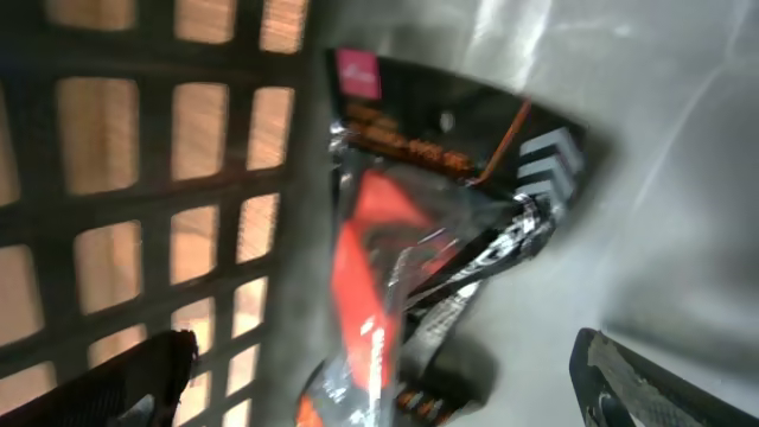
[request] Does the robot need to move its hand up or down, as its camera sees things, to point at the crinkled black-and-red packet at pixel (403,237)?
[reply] up
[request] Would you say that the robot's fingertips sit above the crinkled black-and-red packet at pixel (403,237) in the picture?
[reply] no
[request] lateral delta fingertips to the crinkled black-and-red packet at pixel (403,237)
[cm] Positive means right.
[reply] +0.8
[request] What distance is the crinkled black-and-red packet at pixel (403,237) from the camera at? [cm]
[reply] 11.4
